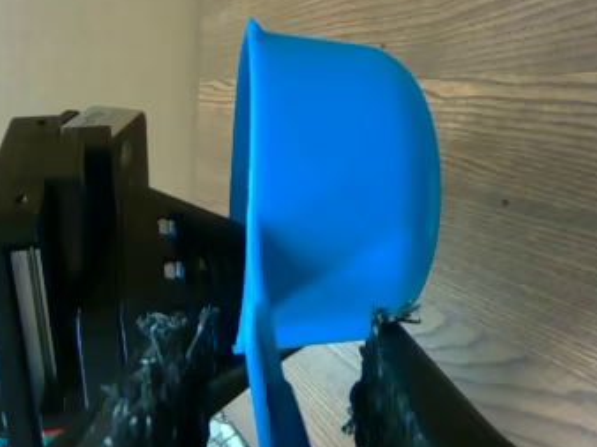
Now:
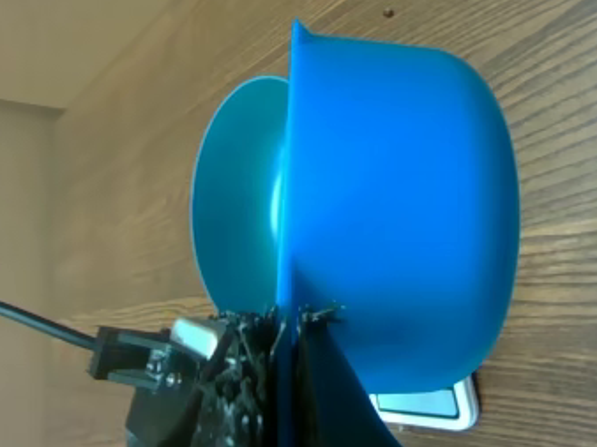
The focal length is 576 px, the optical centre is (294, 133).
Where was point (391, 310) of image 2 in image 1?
moved
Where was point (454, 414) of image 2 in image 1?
out of view
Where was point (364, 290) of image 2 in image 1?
moved
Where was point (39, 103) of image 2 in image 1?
out of view
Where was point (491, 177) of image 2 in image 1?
on the gripper
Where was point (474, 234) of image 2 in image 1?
moved
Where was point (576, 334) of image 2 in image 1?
out of view
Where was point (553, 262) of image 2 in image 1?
out of view
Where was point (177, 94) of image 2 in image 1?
out of view
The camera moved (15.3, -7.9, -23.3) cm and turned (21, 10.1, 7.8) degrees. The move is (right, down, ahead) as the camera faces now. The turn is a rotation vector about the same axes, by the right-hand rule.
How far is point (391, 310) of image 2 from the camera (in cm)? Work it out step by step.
Same point in image 1: it moved, so can't triangulate
Estimated depth: about 9.7 cm
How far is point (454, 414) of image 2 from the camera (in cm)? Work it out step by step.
Same point in image 1: out of view, so can't triangulate
Estimated depth: about 33.7 cm
